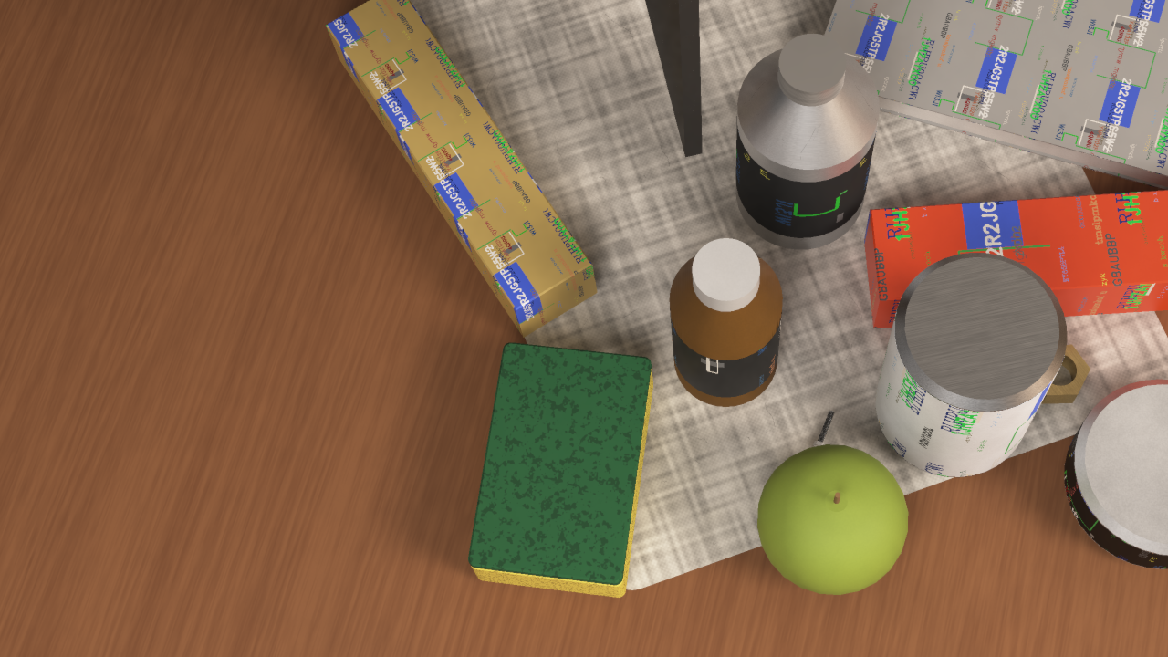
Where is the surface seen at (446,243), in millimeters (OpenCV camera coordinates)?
(-72, -44, 911)

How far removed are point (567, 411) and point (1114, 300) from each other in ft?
0.895

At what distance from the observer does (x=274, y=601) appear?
0.850m

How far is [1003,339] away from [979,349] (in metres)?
0.011

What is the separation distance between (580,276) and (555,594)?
0.511ft

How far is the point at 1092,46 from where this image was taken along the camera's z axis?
0.907 metres

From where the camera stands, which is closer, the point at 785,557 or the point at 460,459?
the point at 785,557

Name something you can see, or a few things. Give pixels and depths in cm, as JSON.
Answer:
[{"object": "bottle", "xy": [725, 323], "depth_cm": 78.3}, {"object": "can", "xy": [968, 363], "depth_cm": 75.1}]

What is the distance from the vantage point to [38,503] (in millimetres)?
877

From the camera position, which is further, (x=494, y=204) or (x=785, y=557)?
(x=494, y=204)

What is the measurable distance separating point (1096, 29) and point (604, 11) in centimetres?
26.0

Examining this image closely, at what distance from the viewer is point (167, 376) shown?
896mm

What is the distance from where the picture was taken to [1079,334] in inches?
34.17

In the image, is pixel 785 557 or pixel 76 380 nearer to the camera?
pixel 785 557

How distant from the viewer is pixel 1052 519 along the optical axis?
836 millimetres

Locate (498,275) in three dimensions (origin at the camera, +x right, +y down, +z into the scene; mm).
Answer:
(-42, -26, 860)

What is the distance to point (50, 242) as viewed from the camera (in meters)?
0.929

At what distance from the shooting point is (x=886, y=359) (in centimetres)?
80.1
